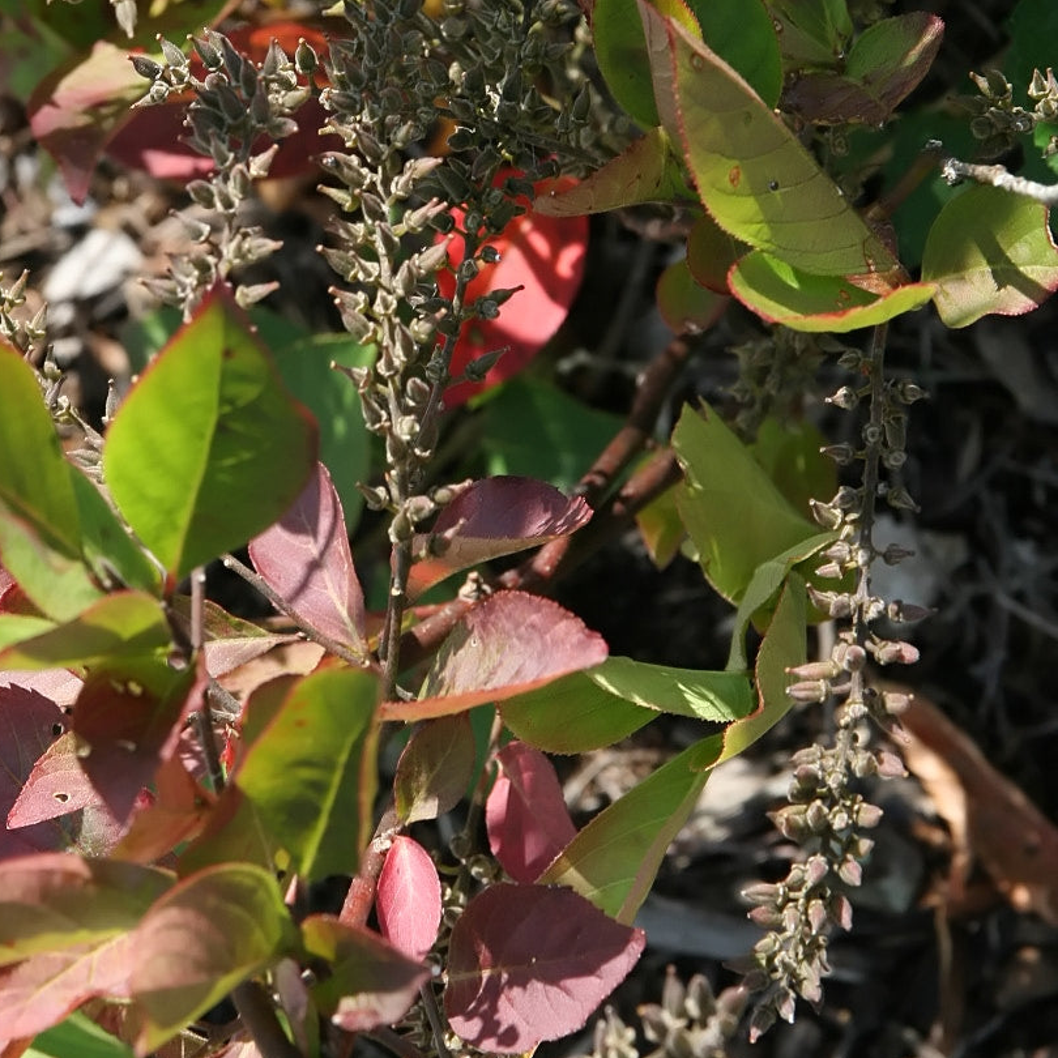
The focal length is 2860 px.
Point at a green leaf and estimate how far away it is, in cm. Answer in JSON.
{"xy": [679, 781], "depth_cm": 45.9}
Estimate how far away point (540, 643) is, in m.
0.422
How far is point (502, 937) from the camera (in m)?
0.438
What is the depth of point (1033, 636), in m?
0.630
